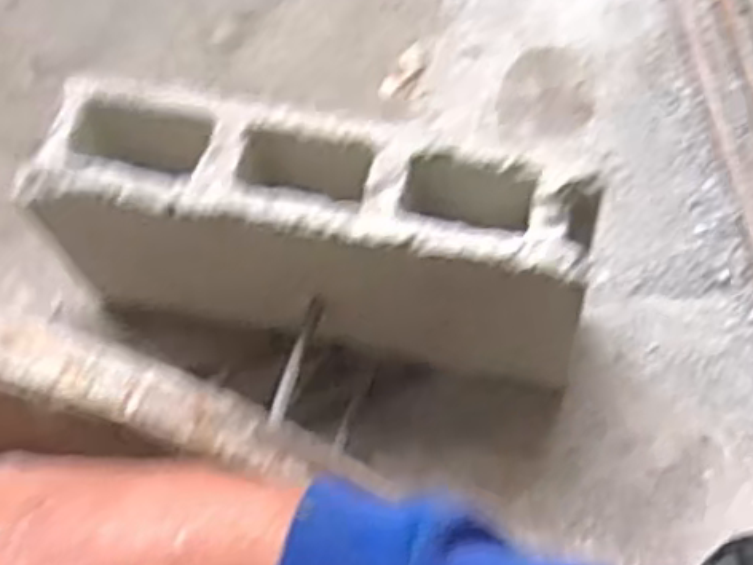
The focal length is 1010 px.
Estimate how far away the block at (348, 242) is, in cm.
76.4
